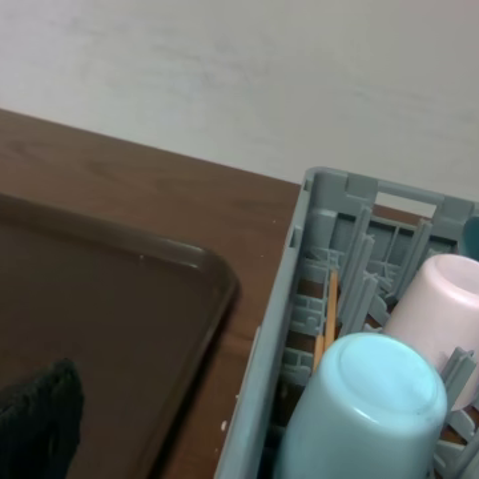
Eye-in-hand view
Q1. Work out how far the gripper fingertips are from the pink cup at <449, 314>. Answer in a sentence.
A1. The pink cup at <449, 314> is 19.1 centimetres away.

Q2. Tell me whether the jaws would still fall short of the light-blue cup at <366, 423> once pushed 10 centimetres along their axis. True or false?
A2. false

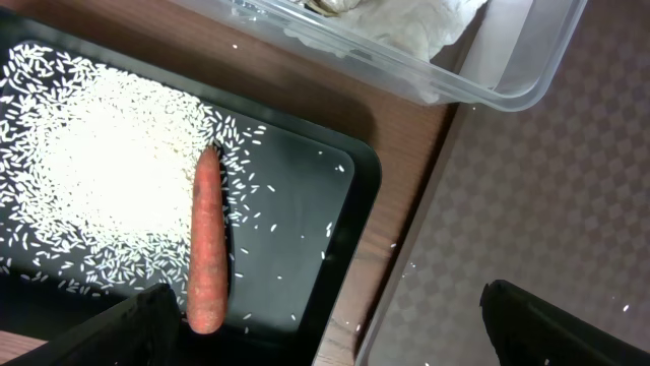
Q3. Work out how far the gripper fingertips are from the black tray at <323, 196>. Answer in a sentence.
A3. The black tray at <323, 196> is 16.1 centimetres away.

Q4. Tell me whether the jaws would still fall short of the orange carrot at <208, 262> once pushed 9 centimetres along their axis. True or false?
A4. true

